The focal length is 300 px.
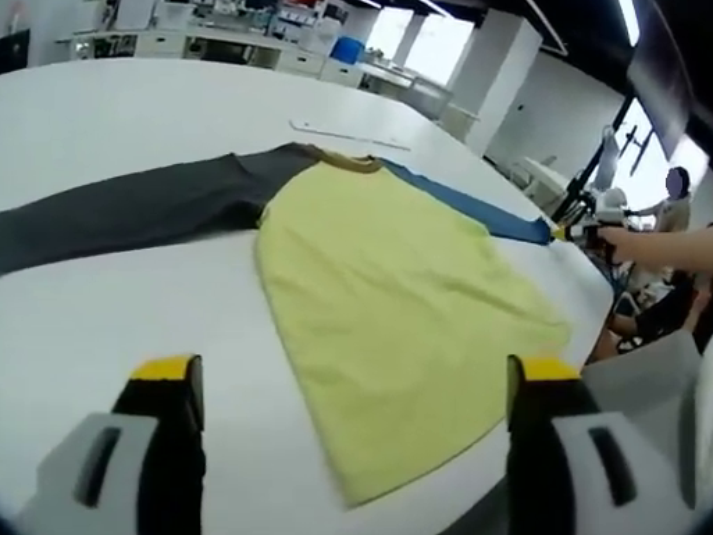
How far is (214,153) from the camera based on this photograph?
1.102 feet

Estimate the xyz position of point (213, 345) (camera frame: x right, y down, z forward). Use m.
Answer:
(-0.094, 0.053, 0.174)

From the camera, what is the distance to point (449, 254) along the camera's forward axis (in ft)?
1.180

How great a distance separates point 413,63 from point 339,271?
644.6 centimetres

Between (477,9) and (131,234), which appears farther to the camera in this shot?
(477,9)

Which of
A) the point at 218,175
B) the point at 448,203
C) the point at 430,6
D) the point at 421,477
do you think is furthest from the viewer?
the point at 430,6

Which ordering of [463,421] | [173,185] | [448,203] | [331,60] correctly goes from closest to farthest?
[463,421] → [173,185] → [448,203] → [331,60]

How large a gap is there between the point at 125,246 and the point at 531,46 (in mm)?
5091

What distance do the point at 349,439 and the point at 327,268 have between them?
0.149 metres

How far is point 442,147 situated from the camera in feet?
2.558

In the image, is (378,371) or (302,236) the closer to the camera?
(378,371)

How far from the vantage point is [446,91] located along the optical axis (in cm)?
235.0

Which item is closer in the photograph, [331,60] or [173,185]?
[173,185]

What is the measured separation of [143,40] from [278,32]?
476.3cm

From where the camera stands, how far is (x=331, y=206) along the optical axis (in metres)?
0.338

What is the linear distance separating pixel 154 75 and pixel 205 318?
2.342 feet

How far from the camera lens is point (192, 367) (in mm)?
93

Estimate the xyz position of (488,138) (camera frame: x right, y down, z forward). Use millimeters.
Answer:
(2092, -1974, 3947)

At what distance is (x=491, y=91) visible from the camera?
3269 mm

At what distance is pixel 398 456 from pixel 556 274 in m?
0.481

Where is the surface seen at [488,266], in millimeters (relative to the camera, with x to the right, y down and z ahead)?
(182, 1, 378)

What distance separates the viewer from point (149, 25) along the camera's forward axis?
1146 millimetres

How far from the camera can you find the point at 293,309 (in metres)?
0.219
